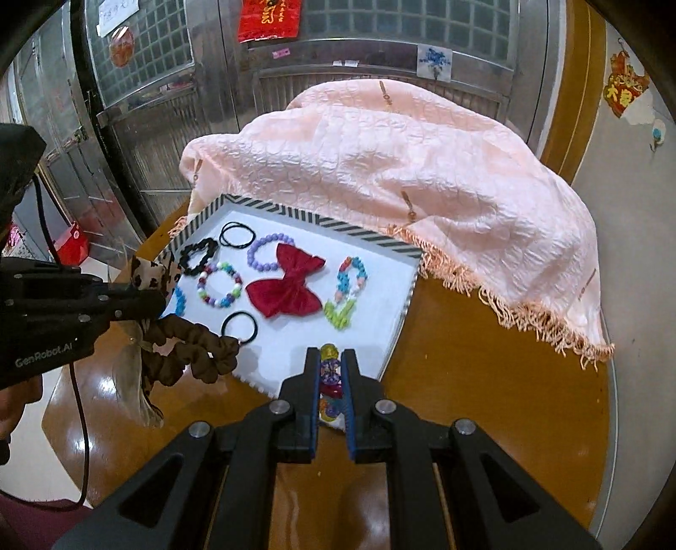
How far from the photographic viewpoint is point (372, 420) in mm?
74

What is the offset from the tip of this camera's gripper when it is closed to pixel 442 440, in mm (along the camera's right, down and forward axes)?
(34, 10, -66)

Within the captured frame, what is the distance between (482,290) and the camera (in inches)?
12.07

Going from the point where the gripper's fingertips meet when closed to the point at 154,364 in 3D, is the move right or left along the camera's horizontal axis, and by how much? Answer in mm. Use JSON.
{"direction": "left", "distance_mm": 115}

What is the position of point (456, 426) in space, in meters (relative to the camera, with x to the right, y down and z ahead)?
(0.039, 0.041, 0.063)

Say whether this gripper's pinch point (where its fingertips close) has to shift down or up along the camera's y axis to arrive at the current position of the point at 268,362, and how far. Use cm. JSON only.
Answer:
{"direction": "down", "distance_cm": 4.2}

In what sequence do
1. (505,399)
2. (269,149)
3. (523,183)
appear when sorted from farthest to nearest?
(269,149), (523,183), (505,399)

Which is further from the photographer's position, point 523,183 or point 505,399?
point 523,183

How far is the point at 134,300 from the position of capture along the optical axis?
12.4cm

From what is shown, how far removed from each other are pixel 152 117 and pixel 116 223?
893mm

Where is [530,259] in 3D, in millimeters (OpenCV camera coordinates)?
(252, -35, 245)

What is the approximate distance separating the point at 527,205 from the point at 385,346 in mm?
244

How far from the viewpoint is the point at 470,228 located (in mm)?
289

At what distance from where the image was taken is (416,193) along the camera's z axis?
334 mm

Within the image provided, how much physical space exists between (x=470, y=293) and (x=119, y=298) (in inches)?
14.42

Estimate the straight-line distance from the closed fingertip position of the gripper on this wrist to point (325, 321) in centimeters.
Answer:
15.8

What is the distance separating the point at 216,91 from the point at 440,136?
0.638 metres

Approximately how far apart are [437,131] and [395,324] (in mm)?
323

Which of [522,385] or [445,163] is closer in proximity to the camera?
[522,385]

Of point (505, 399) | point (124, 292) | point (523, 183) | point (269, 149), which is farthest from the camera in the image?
point (269, 149)

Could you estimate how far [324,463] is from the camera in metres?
0.200

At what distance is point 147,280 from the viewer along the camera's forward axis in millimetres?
143

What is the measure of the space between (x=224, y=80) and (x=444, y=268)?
0.738 meters

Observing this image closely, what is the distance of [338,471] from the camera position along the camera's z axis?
0.195 meters

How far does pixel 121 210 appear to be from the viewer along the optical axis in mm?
1031

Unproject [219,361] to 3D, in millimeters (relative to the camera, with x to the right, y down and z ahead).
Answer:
(-69, 47, 152)

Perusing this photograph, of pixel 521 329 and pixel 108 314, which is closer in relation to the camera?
pixel 108 314
